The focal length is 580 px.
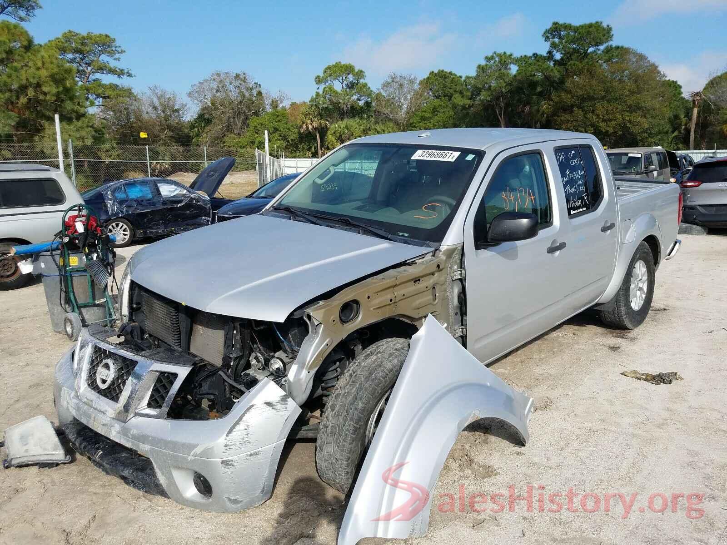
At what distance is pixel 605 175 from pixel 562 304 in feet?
4.20

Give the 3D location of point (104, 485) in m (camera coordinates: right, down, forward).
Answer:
(-1.46, 1.20, 3.26)

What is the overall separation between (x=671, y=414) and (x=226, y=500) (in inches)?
123

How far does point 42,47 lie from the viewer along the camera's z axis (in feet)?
85.3

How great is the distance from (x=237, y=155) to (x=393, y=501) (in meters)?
26.9

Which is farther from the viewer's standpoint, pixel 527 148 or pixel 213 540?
pixel 527 148

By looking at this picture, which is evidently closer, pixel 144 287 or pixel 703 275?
pixel 144 287

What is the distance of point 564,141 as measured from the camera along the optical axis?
4.59 m

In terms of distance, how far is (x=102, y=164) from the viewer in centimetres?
1930

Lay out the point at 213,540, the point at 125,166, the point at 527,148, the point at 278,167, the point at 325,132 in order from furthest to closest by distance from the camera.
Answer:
the point at 325,132 → the point at 278,167 → the point at 125,166 → the point at 527,148 → the point at 213,540

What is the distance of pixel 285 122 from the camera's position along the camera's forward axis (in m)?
52.8

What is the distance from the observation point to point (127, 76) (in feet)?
141

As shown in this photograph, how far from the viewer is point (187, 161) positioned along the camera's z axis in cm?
2231

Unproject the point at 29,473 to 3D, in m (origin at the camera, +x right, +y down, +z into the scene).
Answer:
(-1.95, 1.17, 3.38)

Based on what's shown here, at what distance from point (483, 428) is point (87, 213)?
4149 mm

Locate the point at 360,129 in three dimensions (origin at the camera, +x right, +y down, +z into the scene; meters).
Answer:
(-0.25, -12.22, 49.41)

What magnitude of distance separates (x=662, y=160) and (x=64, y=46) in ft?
133

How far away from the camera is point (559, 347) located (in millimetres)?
5387

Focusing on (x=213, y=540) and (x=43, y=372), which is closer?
(x=213, y=540)

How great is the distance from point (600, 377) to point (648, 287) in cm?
164

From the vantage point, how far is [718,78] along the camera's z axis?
189 ft

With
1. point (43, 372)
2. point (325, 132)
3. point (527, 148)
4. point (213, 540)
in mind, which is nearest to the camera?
point (213, 540)

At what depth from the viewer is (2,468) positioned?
343 cm
